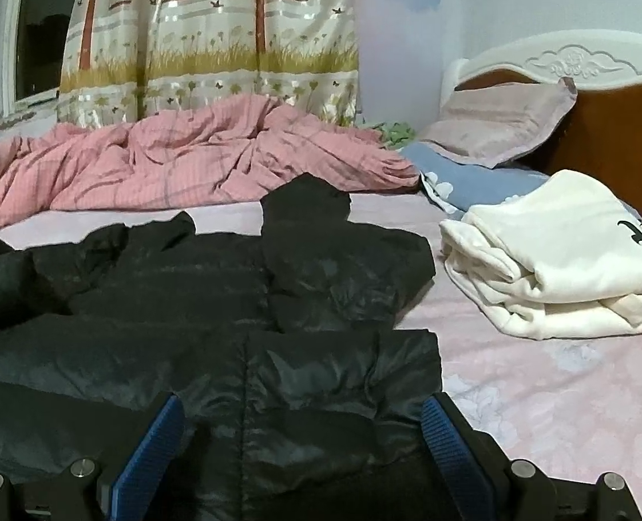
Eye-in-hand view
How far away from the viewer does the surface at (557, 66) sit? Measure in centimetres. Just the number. 71.9
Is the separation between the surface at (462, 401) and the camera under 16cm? No.
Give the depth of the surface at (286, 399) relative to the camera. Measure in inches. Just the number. 5.6
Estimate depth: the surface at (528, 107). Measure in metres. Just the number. 0.725
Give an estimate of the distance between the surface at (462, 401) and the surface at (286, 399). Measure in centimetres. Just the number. 12.5
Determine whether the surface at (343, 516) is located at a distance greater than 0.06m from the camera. Yes.
